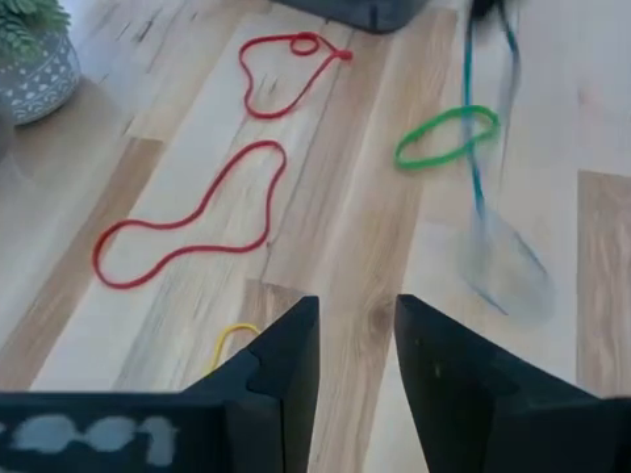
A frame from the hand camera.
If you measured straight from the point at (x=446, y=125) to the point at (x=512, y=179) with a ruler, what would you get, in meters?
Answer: 0.057 meters
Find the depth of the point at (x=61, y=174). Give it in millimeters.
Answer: 295 millimeters
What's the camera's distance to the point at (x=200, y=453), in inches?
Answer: 1.4 inches
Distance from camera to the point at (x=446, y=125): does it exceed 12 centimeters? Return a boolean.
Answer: true
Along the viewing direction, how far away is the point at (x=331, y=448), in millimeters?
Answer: 192 millimeters
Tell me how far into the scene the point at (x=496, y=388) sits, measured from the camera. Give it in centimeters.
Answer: 6.1 centimeters
